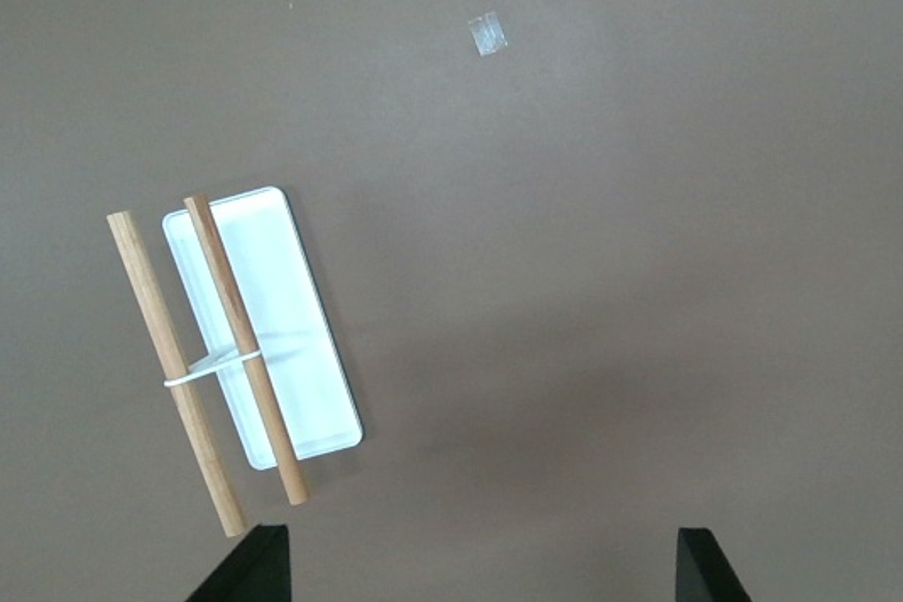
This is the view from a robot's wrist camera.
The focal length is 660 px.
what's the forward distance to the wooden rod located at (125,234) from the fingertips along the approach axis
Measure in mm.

Around 276 millimeters.

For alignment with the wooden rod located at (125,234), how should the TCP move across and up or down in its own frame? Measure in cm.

25.8 centimeters to the left and 7.6 centimeters up.

